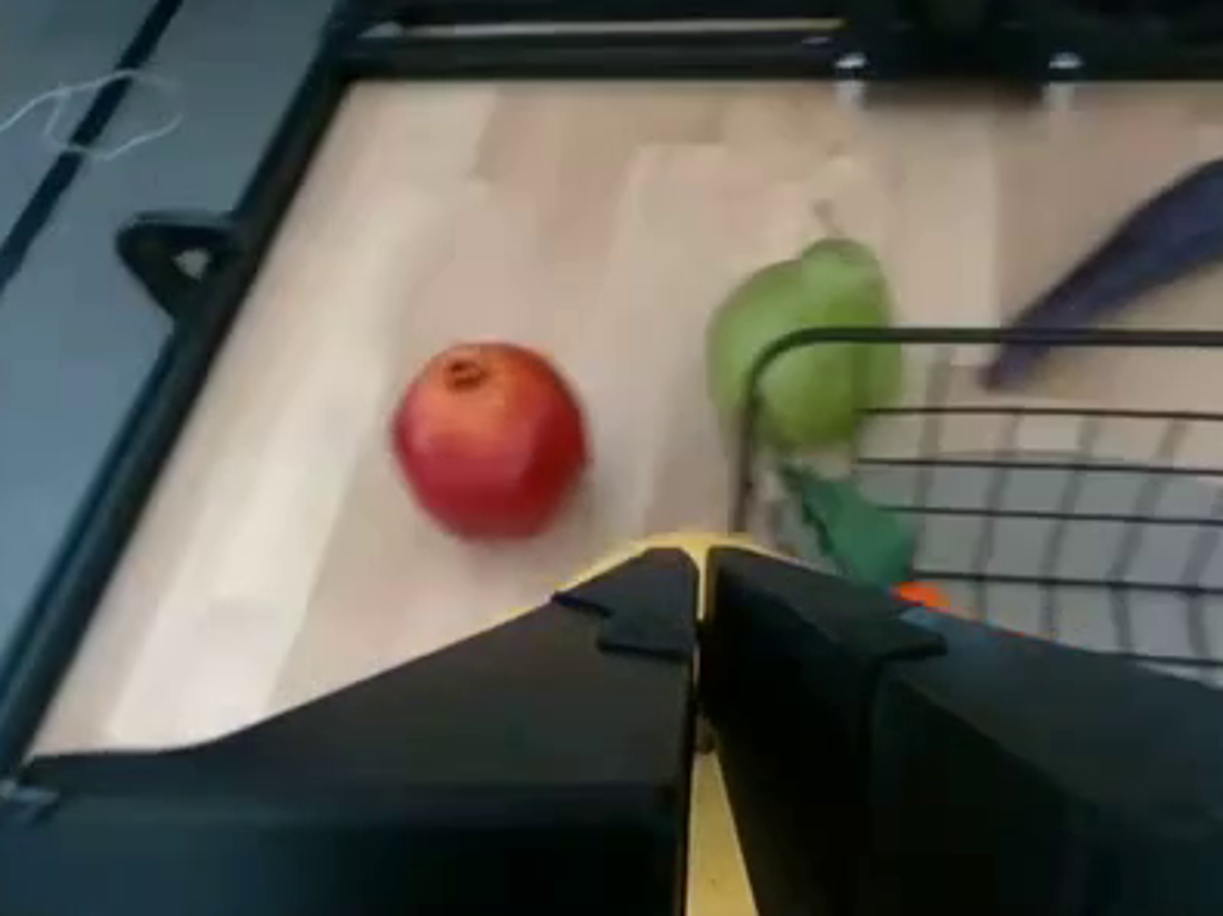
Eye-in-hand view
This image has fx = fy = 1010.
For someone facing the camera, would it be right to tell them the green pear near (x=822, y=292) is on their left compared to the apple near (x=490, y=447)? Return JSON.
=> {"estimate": "yes"}
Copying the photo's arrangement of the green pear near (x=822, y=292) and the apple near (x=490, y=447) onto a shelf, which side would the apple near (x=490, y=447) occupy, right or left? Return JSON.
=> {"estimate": "left"}
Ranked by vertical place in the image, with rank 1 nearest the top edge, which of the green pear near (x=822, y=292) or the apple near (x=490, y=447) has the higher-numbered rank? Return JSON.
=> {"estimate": "the apple"}
